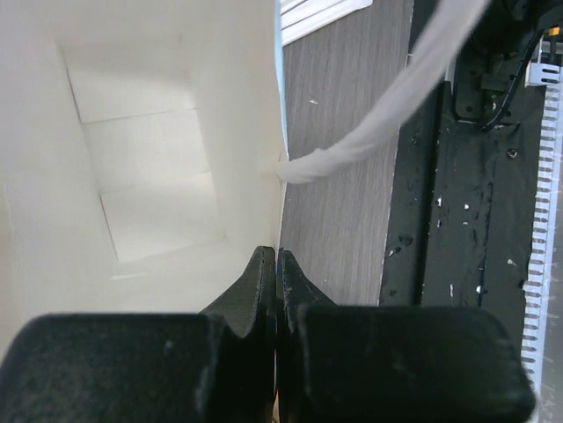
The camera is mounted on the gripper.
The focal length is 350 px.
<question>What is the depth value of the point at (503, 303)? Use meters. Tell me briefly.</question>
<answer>The range from the camera to the point at (503, 303) is 0.349 meters.</answer>
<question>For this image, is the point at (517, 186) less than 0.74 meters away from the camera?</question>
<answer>yes</answer>
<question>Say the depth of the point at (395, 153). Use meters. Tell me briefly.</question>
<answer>The camera sees the point at (395, 153) at a depth of 0.369 meters.</answer>
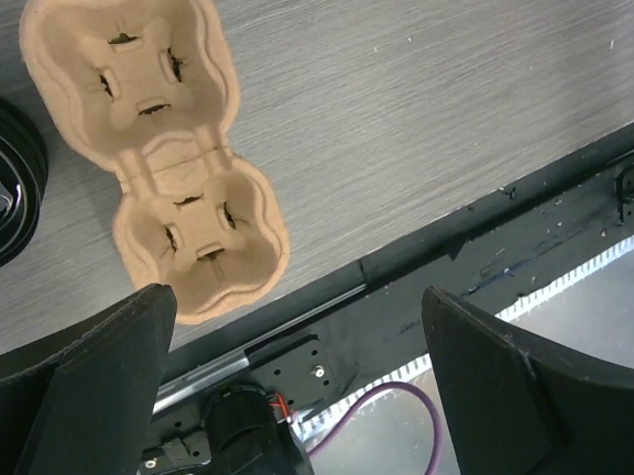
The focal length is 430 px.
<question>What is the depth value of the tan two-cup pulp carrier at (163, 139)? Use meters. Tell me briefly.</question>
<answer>The range from the camera to the tan two-cup pulp carrier at (163, 139) is 0.254 meters.</answer>
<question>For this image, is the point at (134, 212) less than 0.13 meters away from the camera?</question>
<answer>no</answer>
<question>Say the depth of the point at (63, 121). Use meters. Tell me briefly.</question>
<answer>The camera sees the point at (63, 121) at a depth of 0.231 meters.</answer>
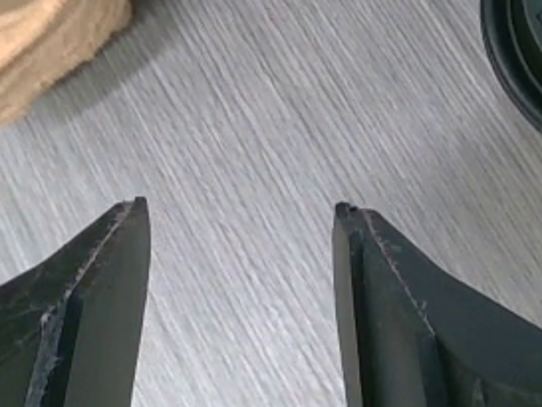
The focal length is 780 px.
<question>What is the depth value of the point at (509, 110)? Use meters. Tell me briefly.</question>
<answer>The range from the camera to the point at (509, 110) is 0.271 meters.</answer>
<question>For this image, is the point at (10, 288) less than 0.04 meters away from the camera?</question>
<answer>no</answer>
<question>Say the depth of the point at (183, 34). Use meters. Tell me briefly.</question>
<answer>The camera sees the point at (183, 34) at a depth of 0.312 meters.</answer>
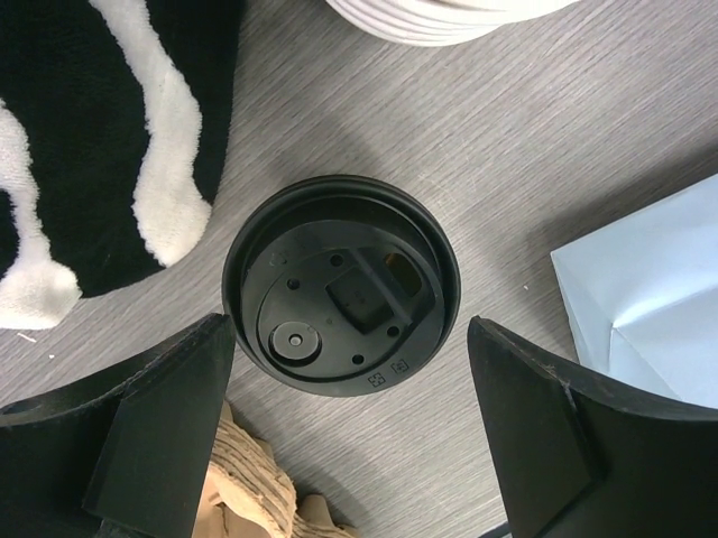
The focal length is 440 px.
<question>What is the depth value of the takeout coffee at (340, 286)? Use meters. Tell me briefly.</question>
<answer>The range from the camera to the takeout coffee at (340, 286) is 0.152 meters.</answer>
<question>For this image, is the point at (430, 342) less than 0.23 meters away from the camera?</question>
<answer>yes</answer>
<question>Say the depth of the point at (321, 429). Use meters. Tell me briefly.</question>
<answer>The camera sees the point at (321, 429) at a depth of 0.302 meters.</answer>
